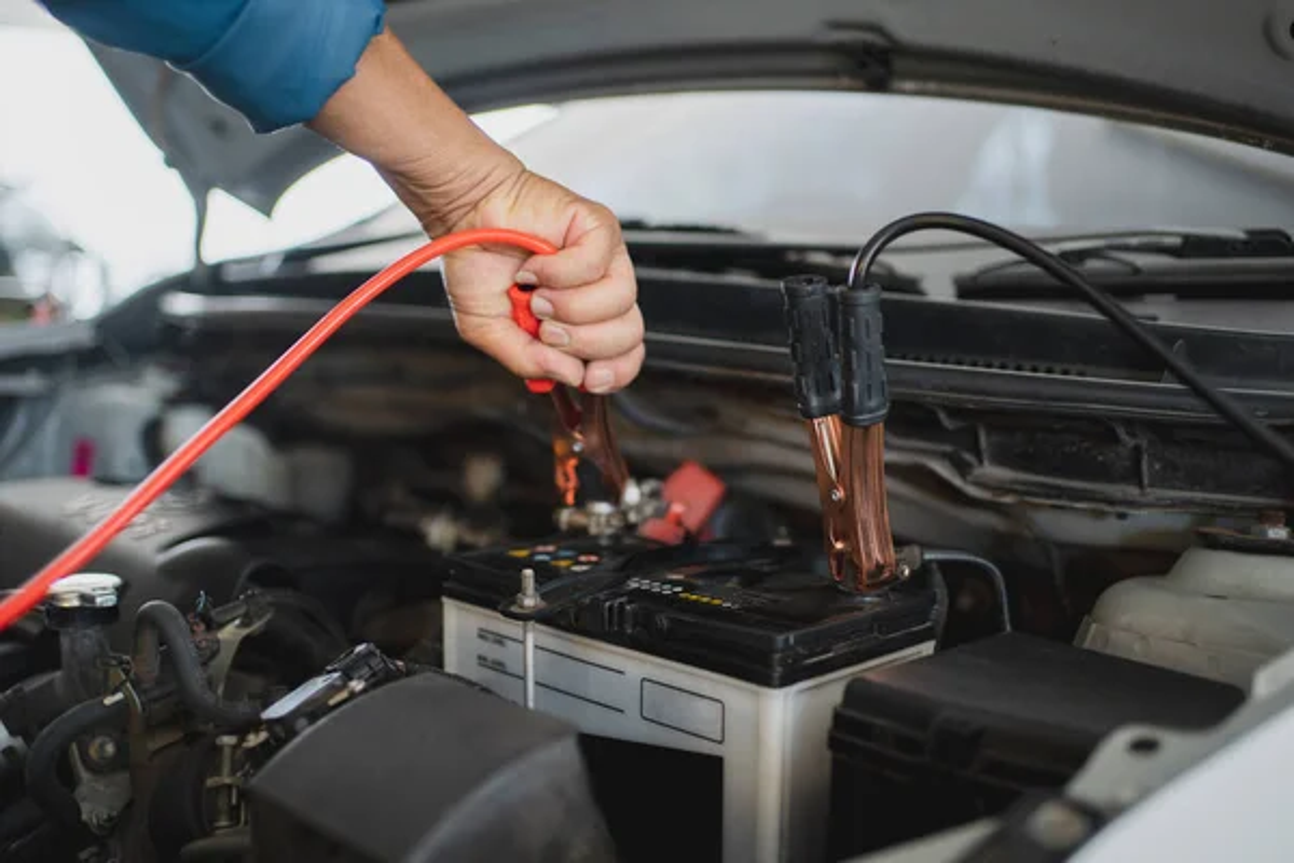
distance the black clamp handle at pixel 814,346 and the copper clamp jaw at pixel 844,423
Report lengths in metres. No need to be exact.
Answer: 0.04 m.
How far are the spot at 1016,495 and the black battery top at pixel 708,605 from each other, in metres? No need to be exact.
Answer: 0.23 m.
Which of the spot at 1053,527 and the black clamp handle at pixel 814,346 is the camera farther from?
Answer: The spot at 1053,527.
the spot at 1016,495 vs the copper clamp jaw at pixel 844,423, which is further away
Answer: The spot at 1016,495.
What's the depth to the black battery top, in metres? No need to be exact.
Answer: 0.97 m.
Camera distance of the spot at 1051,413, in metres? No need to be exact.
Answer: 1.08 m.
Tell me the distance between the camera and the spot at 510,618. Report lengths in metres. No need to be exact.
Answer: 1.04 m.
